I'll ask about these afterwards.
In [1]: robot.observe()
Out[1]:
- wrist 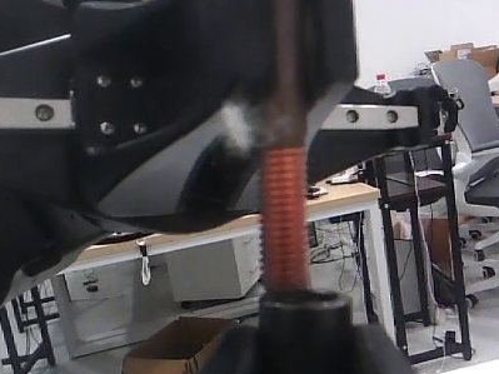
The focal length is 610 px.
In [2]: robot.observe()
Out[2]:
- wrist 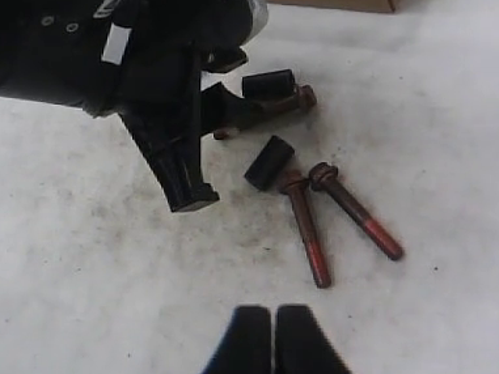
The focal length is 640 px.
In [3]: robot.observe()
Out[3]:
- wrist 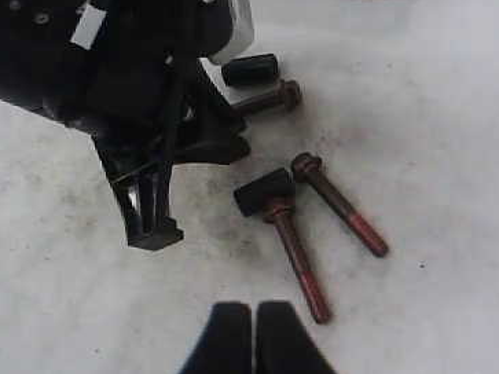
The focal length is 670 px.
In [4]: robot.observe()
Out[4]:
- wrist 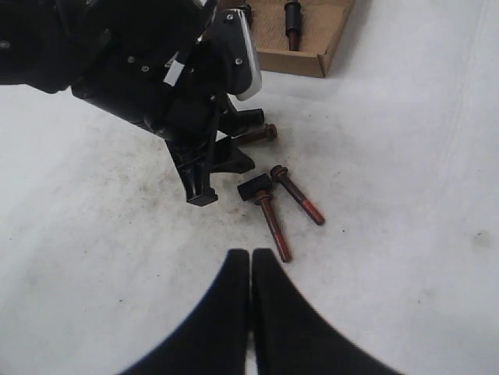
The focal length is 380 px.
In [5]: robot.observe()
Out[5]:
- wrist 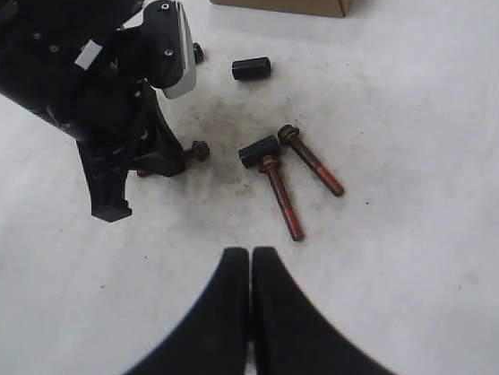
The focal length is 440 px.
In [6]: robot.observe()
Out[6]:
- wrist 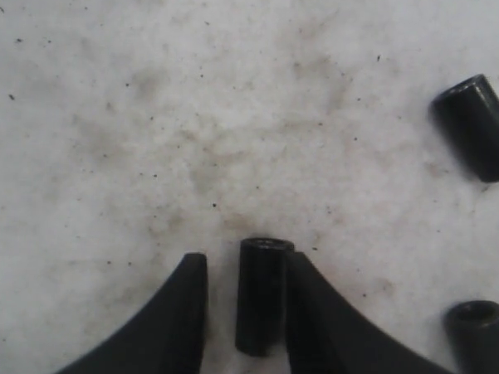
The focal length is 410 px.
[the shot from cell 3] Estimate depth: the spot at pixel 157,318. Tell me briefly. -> Maybe 0.40 m.
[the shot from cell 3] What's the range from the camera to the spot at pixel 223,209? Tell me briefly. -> Approximately 0.41 m.
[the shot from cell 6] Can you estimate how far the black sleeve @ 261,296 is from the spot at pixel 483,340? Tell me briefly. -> Around 0.07 m.
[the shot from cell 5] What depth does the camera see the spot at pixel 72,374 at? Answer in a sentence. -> It's roughly 0.38 m from the lens.
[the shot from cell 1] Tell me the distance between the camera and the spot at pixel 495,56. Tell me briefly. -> Around 4.28 m.
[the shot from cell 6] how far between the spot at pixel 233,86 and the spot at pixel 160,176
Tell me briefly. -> Looks like 0.04 m.
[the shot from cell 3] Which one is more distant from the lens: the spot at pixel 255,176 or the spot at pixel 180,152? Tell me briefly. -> The spot at pixel 255,176.
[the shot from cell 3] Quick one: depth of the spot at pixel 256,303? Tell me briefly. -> Maybe 0.38 m.
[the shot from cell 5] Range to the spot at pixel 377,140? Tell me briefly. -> 0.35 m from the camera.
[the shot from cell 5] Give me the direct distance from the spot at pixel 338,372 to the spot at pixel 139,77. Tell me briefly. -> Roughly 0.26 m in a straight line.
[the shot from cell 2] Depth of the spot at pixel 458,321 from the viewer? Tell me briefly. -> About 0.34 m.
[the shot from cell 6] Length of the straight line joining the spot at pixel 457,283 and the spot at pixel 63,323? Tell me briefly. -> 0.13 m
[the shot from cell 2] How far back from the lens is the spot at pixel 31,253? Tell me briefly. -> Roughly 0.47 m from the viewpoint.
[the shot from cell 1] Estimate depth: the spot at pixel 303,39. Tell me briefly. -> Maybe 0.11 m.
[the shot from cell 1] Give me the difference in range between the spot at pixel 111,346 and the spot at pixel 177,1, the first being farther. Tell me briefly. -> Estimated 2.73 m.
